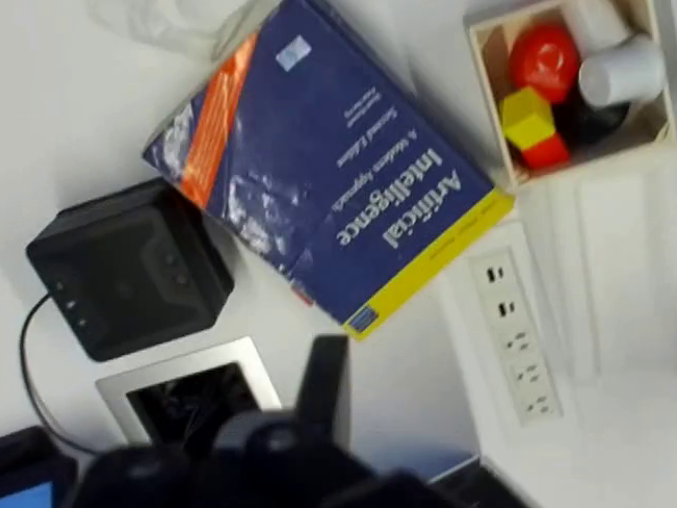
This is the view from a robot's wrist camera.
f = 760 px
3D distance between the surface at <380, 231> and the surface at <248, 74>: 16.4cm
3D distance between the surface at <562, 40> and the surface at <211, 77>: 27.5cm
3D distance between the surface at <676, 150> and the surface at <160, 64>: 43.9cm
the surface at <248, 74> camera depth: 60.5cm
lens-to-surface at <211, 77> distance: 60.9cm
